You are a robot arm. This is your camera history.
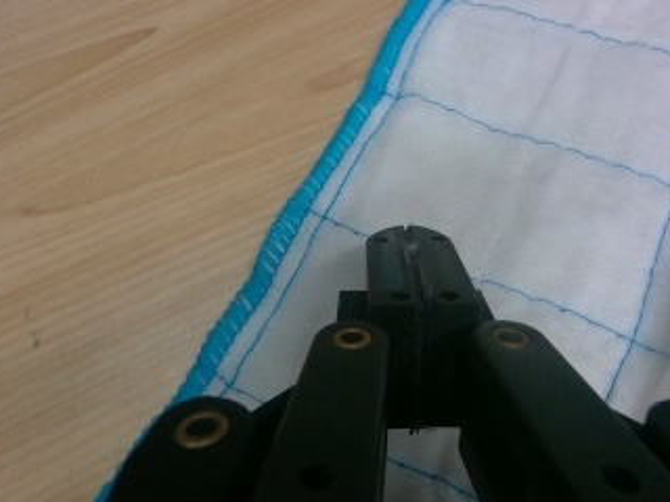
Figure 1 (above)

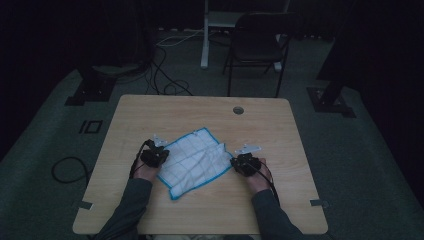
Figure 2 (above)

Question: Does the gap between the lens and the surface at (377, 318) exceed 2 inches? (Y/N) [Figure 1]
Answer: Y

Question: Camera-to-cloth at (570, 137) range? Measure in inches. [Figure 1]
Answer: 5.0 inches

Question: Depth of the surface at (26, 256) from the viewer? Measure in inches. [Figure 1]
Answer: 5.1 inches

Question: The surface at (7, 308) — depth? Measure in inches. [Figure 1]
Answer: 4.9 inches

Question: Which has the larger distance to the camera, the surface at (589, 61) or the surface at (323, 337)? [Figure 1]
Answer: the surface at (589, 61)

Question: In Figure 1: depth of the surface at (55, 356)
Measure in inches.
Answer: 4.6 inches

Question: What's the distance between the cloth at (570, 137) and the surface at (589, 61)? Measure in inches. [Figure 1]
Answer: 1.2 inches

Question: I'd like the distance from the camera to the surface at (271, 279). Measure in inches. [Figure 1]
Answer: 4.7 inches

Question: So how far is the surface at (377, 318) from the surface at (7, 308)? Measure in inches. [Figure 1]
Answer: 4.1 inches

